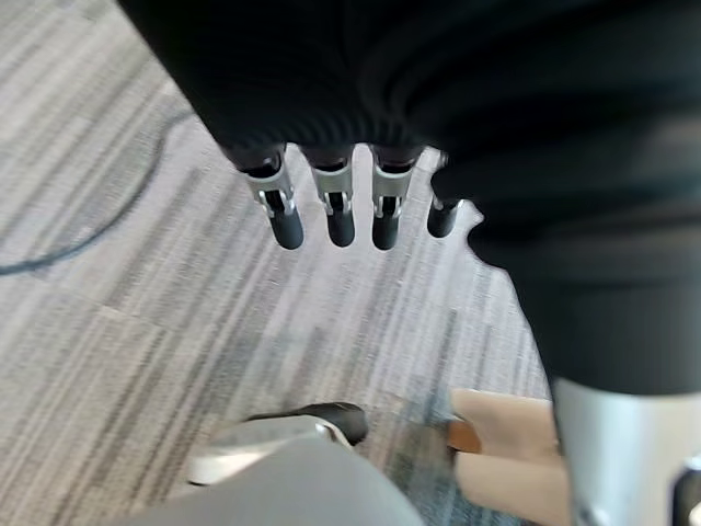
Depth reading at the point at 76,84? No need to be exact.
Answer:
Around 577 mm
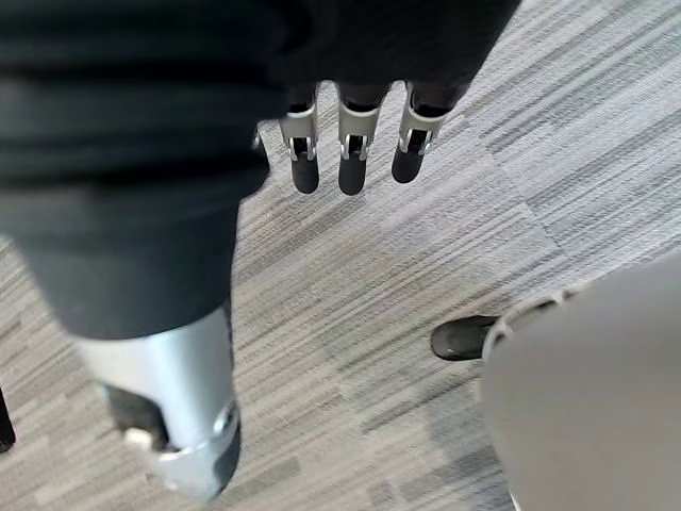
Depth reading at the point at 432,59? No need to be exact.
Answer:
Around 72 mm
